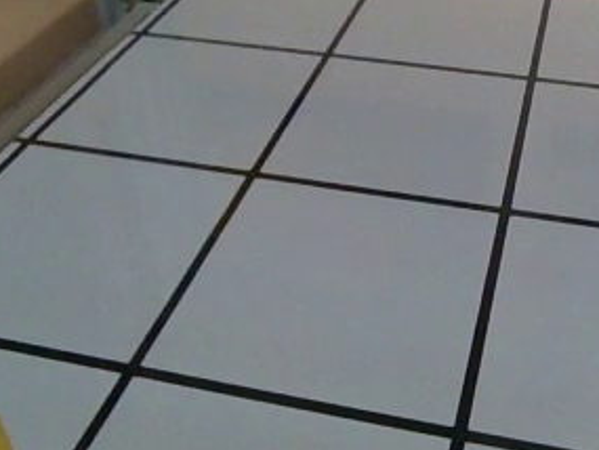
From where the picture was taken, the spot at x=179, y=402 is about 25 cm away.
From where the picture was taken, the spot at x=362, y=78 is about 39 cm away.
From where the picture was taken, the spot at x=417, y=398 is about 24 cm away.
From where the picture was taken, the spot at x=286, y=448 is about 23 cm away.
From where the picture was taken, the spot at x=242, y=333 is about 27 cm away.
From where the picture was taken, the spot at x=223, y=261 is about 29 cm away.
